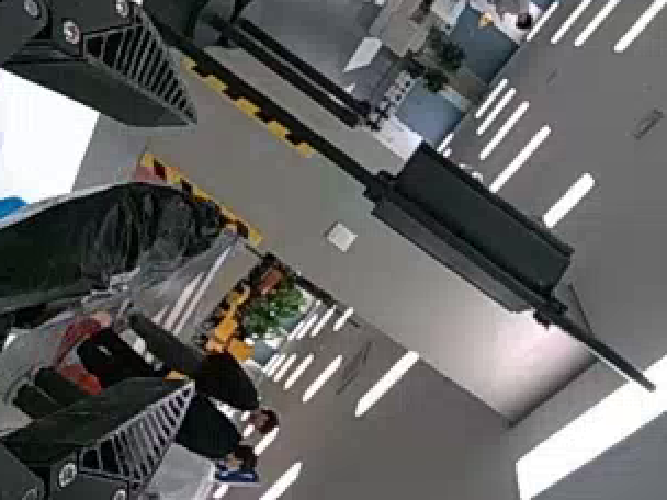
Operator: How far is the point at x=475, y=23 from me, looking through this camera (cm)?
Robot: The distance between the lens and the point at x=475, y=23 is 1120.3 cm.
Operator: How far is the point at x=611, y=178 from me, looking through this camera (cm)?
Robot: In camera coordinates, the point at x=611, y=178 has a depth of 364.8 cm.
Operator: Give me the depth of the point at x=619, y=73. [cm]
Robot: The point at x=619, y=73 has a depth from the camera of 498.5 cm.
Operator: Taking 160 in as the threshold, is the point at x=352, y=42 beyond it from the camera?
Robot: yes
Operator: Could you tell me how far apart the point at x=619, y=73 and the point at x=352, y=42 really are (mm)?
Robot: The distance of the point at x=619, y=73 from the point at x=352, y=42 is about 3003 mm.
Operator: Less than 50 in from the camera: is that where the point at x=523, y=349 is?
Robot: no
